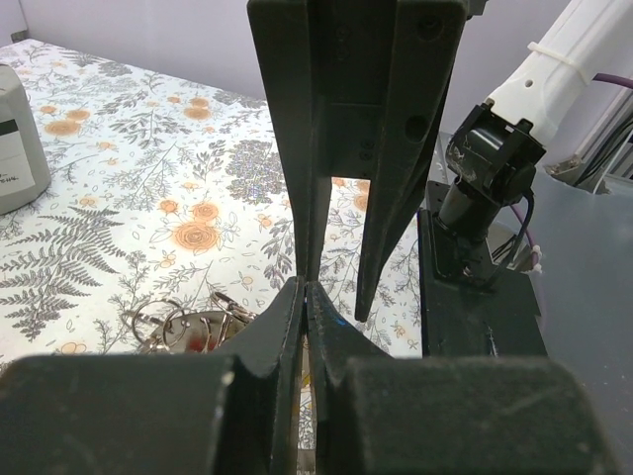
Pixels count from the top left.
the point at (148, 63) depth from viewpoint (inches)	27.8
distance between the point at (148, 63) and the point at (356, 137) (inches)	26.9
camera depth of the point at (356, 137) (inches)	6.6
